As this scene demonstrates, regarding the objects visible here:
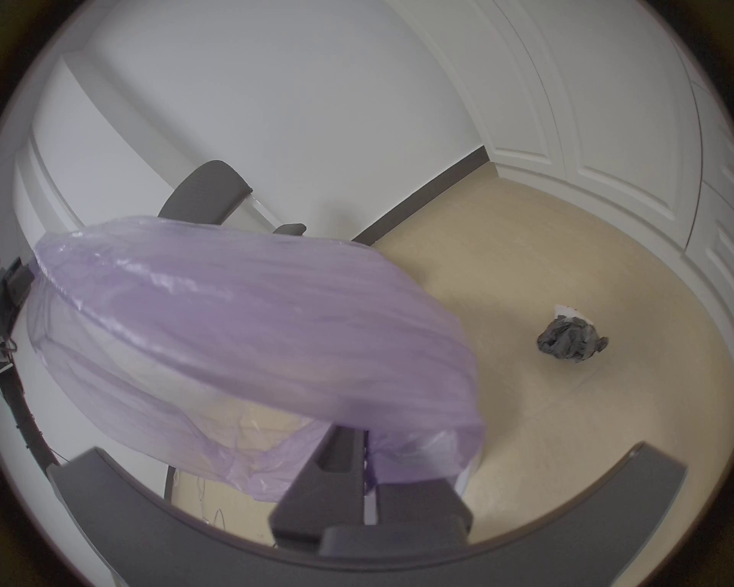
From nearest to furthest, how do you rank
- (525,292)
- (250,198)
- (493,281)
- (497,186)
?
(525,292) → (493,281) → (250,198) → (497,186)

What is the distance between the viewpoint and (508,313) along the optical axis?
0.425 metres

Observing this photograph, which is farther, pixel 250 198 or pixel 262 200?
pixel 262 200

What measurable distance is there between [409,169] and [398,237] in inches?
13.65

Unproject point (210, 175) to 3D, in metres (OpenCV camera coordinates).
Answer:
(-0.504, -0.380, 0.475)

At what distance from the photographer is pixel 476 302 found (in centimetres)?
50.1

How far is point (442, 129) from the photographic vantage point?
29.62 inches

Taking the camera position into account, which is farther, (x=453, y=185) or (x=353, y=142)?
(x=453, y=185)

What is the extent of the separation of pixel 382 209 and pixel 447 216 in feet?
1.116

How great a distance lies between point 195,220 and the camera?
0.491 m

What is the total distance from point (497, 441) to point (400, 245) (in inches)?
32.09

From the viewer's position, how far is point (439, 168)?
881 mm

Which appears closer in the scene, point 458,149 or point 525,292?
point 525,292

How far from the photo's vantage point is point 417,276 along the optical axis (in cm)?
71.2

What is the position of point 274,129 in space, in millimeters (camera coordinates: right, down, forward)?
(-408, -727, 669)

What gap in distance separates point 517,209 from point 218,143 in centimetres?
130.0

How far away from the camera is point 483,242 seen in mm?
603

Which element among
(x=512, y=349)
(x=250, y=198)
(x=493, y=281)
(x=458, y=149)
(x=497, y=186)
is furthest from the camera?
(x=458, y=149)

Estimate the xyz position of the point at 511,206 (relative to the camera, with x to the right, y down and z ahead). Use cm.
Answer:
(53.8, -32.4, 59.9)

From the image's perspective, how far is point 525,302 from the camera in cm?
40.7

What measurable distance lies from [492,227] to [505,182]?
31.5 cm

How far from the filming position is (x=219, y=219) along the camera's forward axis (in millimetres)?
530

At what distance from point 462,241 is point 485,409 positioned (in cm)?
55.1
